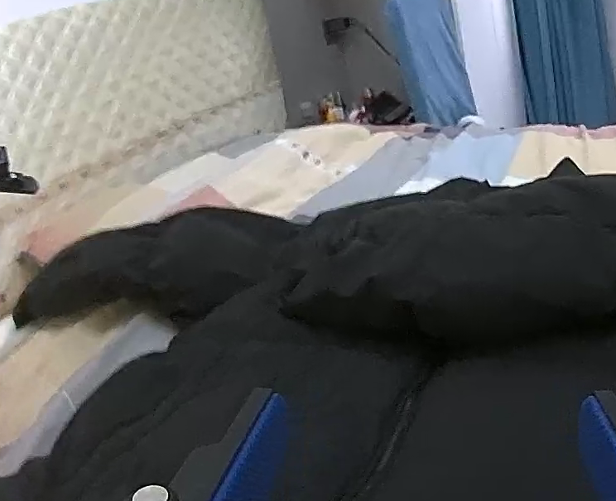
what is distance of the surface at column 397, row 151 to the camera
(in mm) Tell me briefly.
Approximately 970 mm.
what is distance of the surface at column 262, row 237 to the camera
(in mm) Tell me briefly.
Approximately 600 mm.
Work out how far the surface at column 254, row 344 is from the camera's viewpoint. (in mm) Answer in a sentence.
I'd estimate 406 mm.
